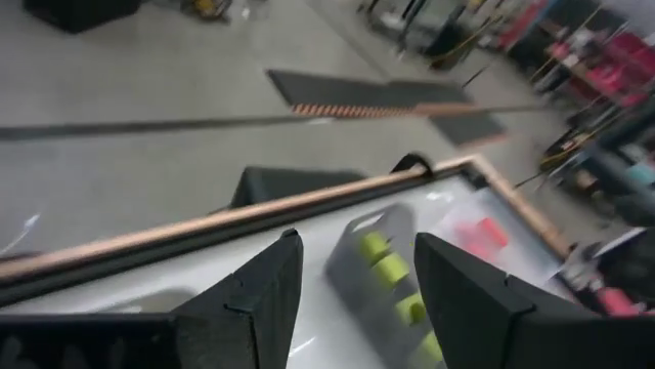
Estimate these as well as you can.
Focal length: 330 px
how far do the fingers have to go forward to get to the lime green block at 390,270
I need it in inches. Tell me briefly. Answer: The axial distance from the jaws to the lime green block at 390,270 is 9.4 in.
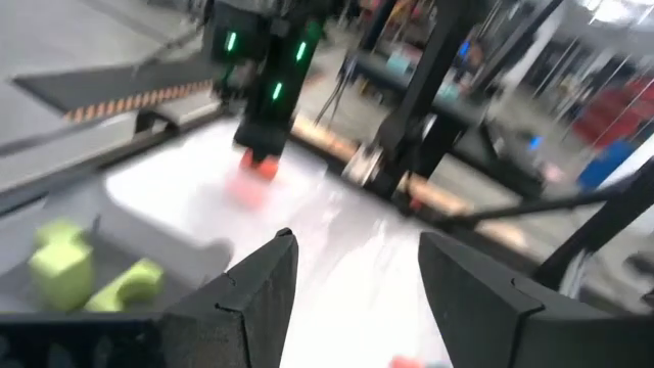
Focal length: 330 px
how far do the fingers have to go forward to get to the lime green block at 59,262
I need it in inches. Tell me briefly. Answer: The axial distance from the jaws to the lime green block at 59,262 is 5.6 in.
